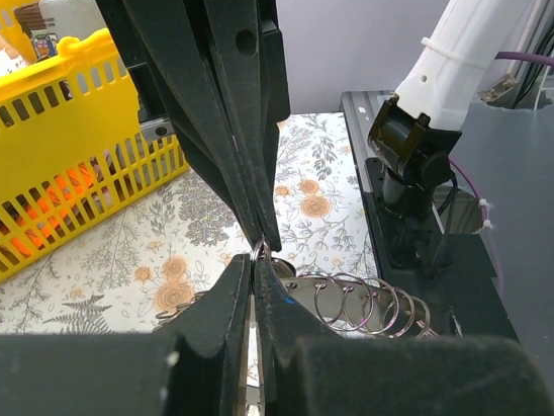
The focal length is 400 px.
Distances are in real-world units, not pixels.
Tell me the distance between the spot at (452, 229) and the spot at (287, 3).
It comes to 419 mm.
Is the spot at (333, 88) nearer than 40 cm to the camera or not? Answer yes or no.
No
